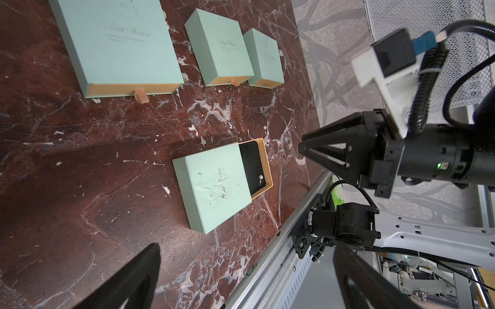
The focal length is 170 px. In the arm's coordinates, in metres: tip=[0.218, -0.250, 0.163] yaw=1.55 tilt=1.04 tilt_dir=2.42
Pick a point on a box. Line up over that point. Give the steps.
Box: at (257, 166)
Where the gripper would land: (147, 226)
Gap right in the image ~ 0.172 m
Gap up in the image ~ 0.084 m
Image right, in the arm's axes = (cos(yaw), sin(yaw)) = (cos(1.55), sin(1.55)) = (0.021, 1.000)
Image up, in the arm's axes = (-sin(yaw), cos(yaw)) = (-1.000, 0.021)
Move = gap right * image right + gap up * image up = 0.172 * (0.021, 1.000) + 0.084 * (-1.000, 0.021) = (-0.080, 0.174) m
Goal = tip + move = (0.218, -0.250) + (-0.080, 0.174) = (0.138, -0.076) m
Distance to move = sqrt((-0.080)**2 + 0.174**2) = 0.192 m
Lined up before the move (within 0.02 m)? 0.192 >= 0.02, so no
